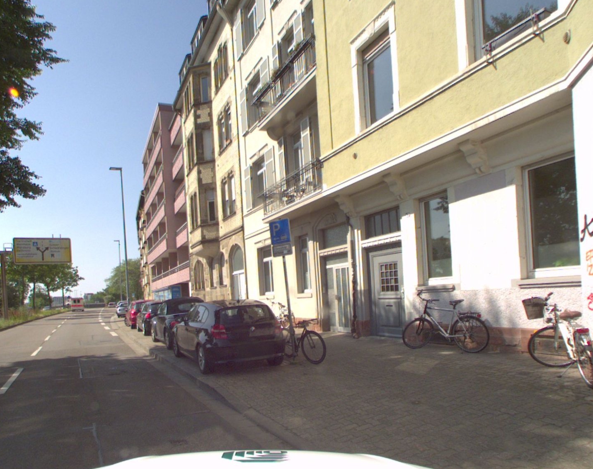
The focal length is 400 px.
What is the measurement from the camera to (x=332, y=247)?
12.9 m

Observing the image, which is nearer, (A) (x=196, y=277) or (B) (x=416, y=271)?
(B) (x=416, y=271)

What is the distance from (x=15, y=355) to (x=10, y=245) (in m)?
24.6

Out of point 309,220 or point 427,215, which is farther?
point 309,220

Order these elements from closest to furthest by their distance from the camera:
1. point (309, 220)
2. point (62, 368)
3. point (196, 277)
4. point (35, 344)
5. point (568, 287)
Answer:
point (568, 287), point (62, 368), point (309, 220), point (35, 344), point (196, 277)

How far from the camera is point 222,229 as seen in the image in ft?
70.6

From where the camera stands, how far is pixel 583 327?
5.26 m

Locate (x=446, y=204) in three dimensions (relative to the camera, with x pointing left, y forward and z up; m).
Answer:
(-3.33, 9.83, 0.61)

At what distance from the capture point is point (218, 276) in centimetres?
2247

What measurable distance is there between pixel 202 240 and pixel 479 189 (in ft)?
52.8

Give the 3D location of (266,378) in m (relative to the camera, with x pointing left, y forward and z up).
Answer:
(0.54, 6.85, -2.51)

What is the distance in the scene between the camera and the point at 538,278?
24.5 feet

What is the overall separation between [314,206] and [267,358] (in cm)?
579

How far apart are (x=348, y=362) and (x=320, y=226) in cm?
626

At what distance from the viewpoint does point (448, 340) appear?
8447mm

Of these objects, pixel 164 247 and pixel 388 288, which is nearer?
pixel 388 288

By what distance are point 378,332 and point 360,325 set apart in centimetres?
52

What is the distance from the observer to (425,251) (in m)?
9.99

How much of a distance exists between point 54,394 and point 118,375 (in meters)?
1.85

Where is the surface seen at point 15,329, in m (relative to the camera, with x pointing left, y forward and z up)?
(20.08, 25.89, -6.48)

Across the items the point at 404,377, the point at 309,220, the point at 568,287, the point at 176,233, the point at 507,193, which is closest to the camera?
the point at 404,377

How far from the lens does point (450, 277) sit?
9346mm

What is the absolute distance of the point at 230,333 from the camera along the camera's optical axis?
7258mm
